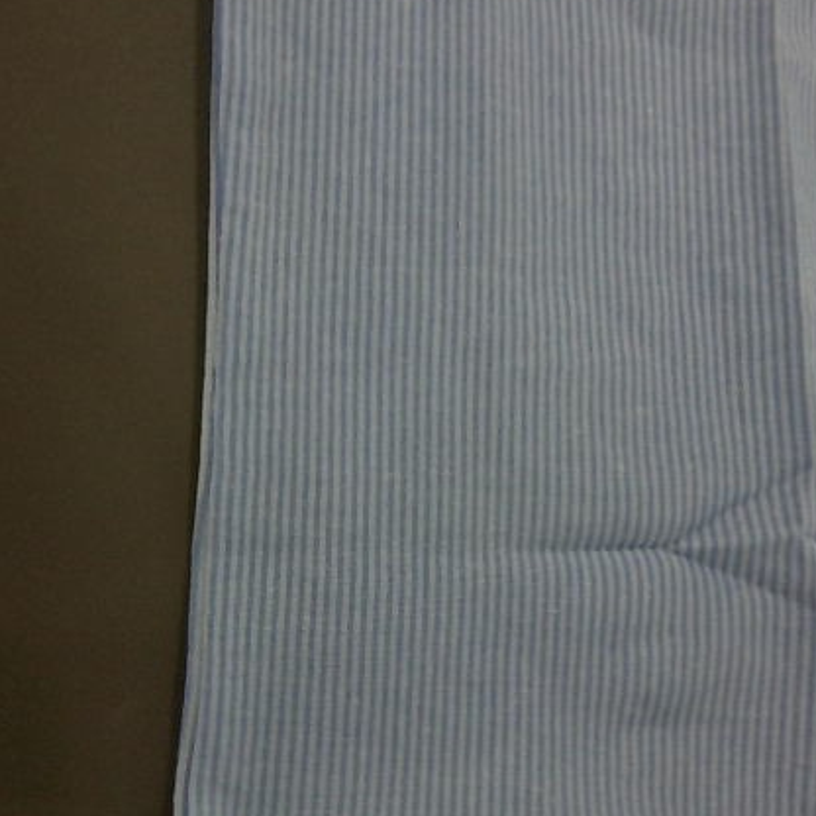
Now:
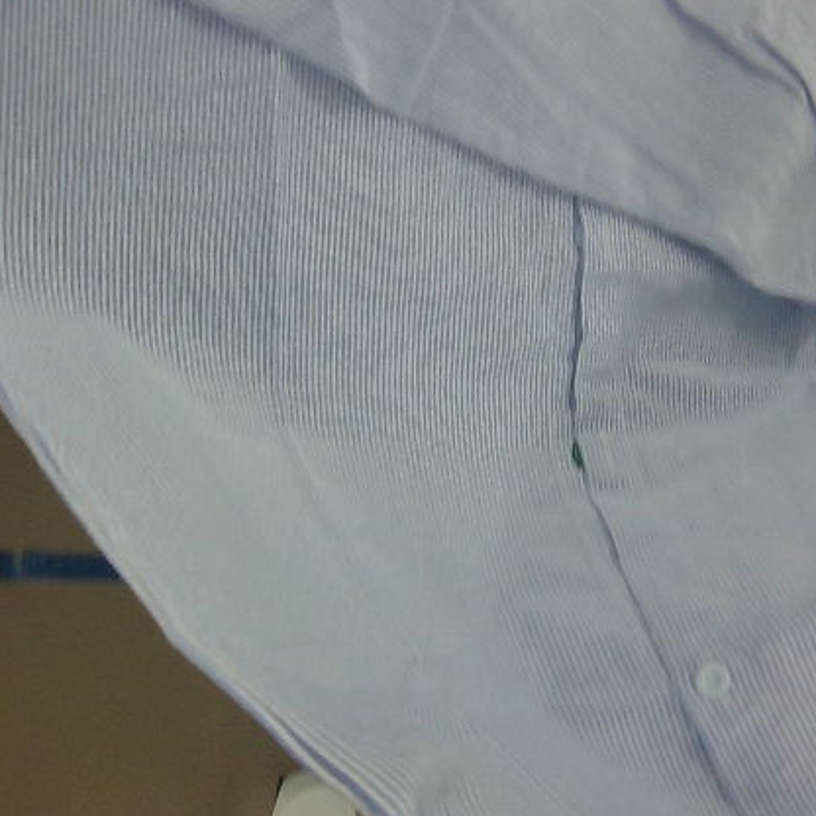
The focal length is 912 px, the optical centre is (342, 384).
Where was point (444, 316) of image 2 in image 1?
out of view
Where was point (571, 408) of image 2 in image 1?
out of view
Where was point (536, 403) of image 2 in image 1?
out of view
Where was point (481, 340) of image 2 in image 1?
out of view
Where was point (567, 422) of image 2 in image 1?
out of view
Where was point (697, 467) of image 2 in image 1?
out of view
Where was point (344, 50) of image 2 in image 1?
out of view
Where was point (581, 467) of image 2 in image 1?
out of view
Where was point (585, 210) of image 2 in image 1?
out of view
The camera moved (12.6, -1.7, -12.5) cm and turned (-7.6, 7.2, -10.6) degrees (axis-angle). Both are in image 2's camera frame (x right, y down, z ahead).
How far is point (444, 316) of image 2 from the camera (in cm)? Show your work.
In image 1: out of view, so can't triangulate
Depth ~ 33.4 cm
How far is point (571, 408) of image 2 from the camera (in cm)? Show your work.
In image 1: out of view, so can't triangulate
Depth ~ 35.0 cm
